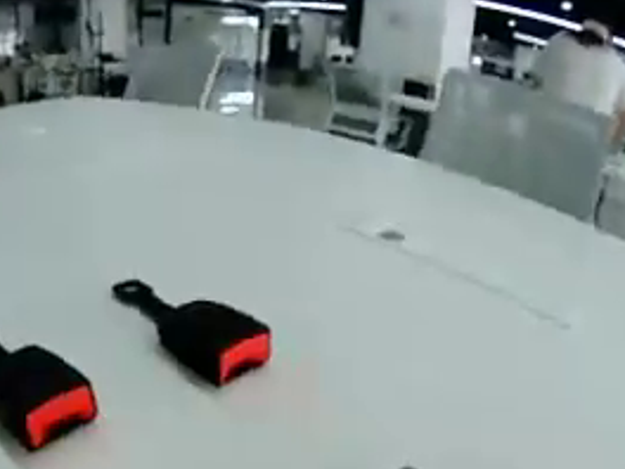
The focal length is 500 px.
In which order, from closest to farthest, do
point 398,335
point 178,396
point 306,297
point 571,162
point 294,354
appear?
point 178,396 < point 294,354 < point 398,335 < point 306,297 < point 571,162

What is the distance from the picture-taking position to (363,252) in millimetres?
628

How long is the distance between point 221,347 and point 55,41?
7042mm

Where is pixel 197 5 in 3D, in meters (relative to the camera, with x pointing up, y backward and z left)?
(2.867, -5.618, 1.217)

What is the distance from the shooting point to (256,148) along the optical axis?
4.470 ft

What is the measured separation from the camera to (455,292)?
0.540 m

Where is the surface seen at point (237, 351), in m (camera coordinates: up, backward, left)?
(-0.081, -0.338, 0.051)

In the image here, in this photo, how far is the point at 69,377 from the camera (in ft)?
0.899

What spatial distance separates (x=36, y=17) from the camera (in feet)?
18.606

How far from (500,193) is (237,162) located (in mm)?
607

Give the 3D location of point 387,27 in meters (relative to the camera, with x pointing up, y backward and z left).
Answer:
(2.169, -4.895, -0.856)

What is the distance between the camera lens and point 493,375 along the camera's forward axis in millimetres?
387

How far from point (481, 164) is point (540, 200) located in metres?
0.162

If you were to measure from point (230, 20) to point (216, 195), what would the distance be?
5.579 meters

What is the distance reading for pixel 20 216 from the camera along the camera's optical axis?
721 mm

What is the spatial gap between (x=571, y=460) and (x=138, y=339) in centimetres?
35.1

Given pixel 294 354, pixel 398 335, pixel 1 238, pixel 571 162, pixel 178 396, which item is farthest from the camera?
pixel 571 162

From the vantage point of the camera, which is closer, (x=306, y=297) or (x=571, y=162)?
(x=306, y=297)

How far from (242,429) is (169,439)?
0.156ft

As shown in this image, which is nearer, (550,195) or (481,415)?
(481,415)

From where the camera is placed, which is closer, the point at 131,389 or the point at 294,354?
the point at 131,389

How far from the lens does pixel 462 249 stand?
683 mm

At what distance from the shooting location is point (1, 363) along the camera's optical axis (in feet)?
0.942
